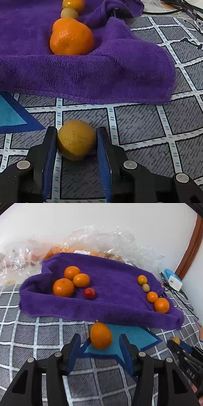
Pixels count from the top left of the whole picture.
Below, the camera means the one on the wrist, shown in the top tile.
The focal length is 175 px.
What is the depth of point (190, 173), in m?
0.09
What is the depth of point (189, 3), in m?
0.28
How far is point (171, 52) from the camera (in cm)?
17.8
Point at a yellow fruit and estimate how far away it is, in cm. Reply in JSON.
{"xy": [77, 140], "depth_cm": 10.3}
